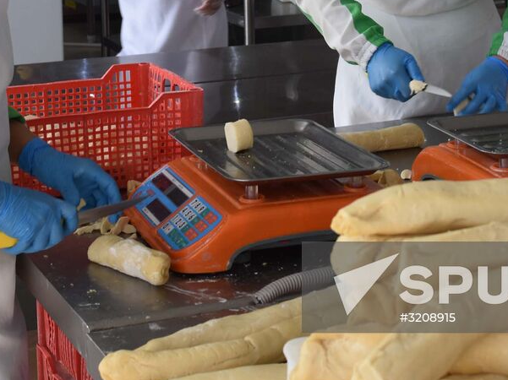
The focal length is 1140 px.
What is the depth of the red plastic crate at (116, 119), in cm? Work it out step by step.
Opposite edges: (8, 101), (203, 101)
Physical size ~ 34.9 cm
Apparent size = 203 - 8 = 195 px
Distance = focal length * physical size / apparent size = 1140 * 34.9 / 195 = 204.0 cm
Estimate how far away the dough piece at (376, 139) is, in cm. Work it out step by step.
Opposite edges: (343, 138), (422, 129)
Physical size ~ 15.1 cm
Apparent size = sqrt((422 - 343)**2 + (138 - 129)**2) = 80 px
Distance = focal length * physical size / apparent size = 1140 * 15.1 / 80 = 215.2 cm
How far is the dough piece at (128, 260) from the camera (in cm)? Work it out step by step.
Opposite edges: (89, 245), (169, 276)
Physical size ~ 12.0 cm
Apparent size = sqrt((169 - 89)**2 + (276 - 245)**2) = 86 px
Distance = focal length * physical size / apparent size = 1140 * 12.0 / 86 = 159.1 cm
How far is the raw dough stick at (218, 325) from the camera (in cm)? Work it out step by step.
Opposite edges: (137, 349), (300, 307)
Physical size ~ 20.6 cm
Apparent size = sqrt((300 - 137)**2 + (349 - 307)**2) = 168 px
Distance = focal length * physical size / apparent size = 1140 * 20.6 / 168 = 139.8 cm
